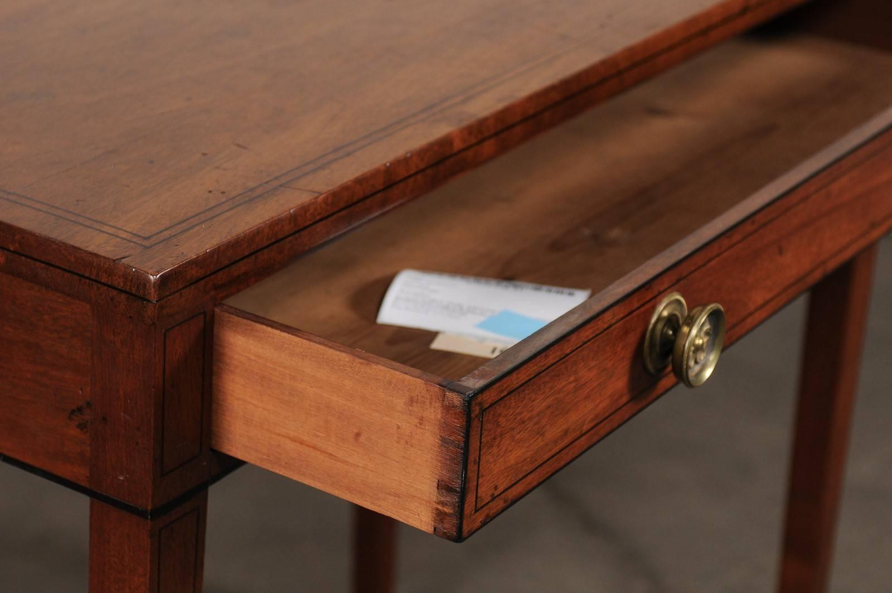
How long is the white paper label seen at (474, 305) physically?
A) 7.4 cm
B) 15.2 cm
C) 10.6 cm
C)
What is the longest dimension of the blue sticker?
A) 0.9 cm
B) 6.5 cm
C) 1.8 cm
D) 3.4 cm
D)
Is the brass drawer knob more than 2.5 cm wide, edge to edge?
A) Yes
B) No
A)
What's the z-distance of the small beige tag from the camera?
A) 455.4 cm
B) 219.6 cm
C) 51.1 cm
D) 105.9 cm
D)
